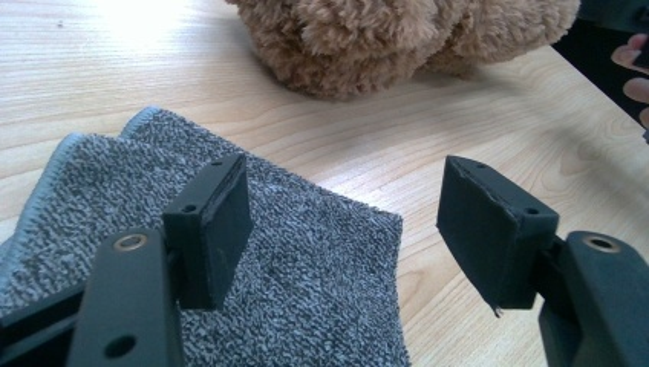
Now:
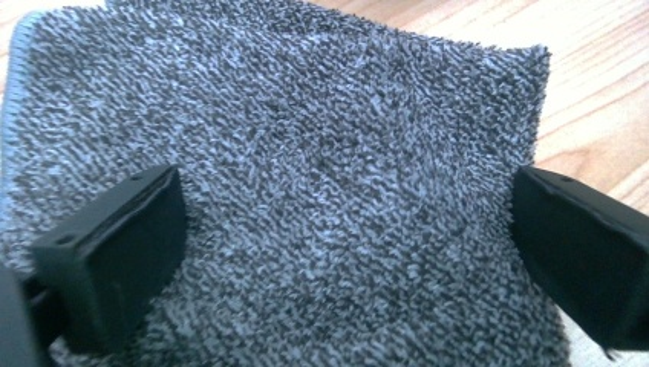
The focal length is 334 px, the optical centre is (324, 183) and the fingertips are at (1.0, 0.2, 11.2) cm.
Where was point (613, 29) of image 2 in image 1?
[422, 208]
